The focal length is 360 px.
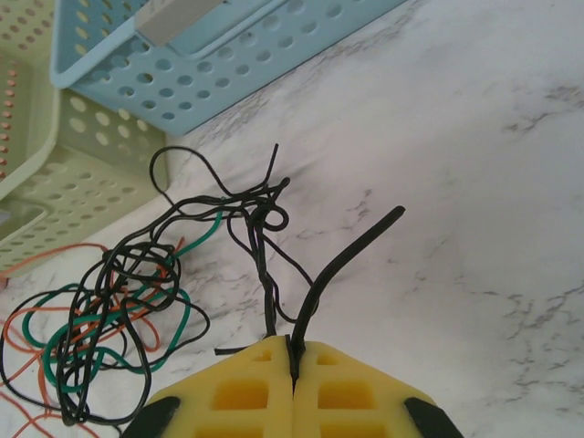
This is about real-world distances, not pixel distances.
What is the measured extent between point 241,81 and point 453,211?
0.141 m

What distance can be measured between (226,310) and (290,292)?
4.2cm

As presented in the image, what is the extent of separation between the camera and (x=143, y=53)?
0.175 metres

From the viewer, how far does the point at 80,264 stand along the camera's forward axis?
0.928 feet

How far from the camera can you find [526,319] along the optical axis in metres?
0.131

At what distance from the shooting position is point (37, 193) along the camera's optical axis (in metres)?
0.208

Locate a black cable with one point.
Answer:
(317, 290)

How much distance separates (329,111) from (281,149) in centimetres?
3.5

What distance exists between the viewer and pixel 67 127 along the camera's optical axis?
0.186 meters

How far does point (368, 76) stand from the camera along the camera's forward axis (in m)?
0.193

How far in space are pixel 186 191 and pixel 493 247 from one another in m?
0.184

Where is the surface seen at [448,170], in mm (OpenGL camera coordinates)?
(69, 23, -159)

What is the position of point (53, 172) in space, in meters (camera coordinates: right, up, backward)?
(-0.131, 0.027, -0.196)

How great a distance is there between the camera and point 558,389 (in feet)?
0.401

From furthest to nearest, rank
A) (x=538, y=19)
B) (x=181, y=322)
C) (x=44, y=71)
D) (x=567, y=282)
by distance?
(x=44, y=71), (x=181, y=322), (x=538, y=19), (x=567, y=282)

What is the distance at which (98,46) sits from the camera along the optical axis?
16.9 cm

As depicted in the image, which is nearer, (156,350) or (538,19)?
(538,19)

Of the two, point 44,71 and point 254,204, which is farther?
point 44,71
